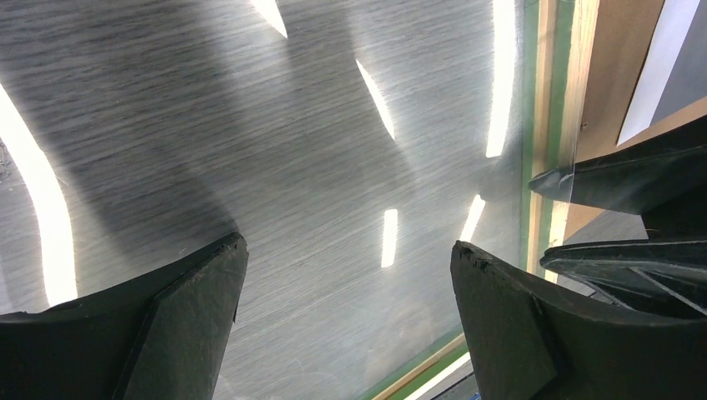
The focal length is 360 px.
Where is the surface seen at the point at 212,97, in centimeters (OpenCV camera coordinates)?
(-4.6, -3.3, 11.7)

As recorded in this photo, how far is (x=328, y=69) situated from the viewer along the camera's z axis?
130 mm

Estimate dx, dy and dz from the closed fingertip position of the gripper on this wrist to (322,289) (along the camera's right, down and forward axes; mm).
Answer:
(-13, 29, 43)

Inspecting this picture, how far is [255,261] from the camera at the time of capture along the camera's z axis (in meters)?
0.161

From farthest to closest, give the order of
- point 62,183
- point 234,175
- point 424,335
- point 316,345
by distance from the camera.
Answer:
point 424,335 → point 316,345 → point 234,175 → point 62,183

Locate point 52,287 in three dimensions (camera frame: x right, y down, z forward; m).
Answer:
(-0.105, 0.030, 0.125)

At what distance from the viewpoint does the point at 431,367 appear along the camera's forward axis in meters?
0.286

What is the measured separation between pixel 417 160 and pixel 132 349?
136 mm

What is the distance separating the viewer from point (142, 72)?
0.104m

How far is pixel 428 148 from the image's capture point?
174mm

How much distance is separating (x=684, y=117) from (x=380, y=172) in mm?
275

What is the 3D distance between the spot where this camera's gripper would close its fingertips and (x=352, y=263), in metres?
0.046

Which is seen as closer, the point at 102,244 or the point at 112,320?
the point at 112,320

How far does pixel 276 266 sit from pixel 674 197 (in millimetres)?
217

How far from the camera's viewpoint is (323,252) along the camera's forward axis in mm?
178

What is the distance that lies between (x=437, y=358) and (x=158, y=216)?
9.53 inches

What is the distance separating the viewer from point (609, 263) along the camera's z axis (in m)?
0.160

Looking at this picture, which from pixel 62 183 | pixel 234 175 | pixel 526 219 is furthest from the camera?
pixel 526 219

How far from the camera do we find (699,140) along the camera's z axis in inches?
6.56

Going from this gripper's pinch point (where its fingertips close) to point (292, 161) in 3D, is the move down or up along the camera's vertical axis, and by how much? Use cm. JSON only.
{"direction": "up", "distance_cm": 3.4}

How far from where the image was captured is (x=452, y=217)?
212mm

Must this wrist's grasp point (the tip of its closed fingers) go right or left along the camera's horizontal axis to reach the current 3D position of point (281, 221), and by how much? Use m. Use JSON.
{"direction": "left", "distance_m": 0.028}

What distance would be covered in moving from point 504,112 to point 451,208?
59mm

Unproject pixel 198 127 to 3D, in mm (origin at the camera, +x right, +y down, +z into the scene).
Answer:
(-52, -24, 119)

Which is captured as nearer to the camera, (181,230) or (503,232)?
(181,230)

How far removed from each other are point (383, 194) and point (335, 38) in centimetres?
7.7
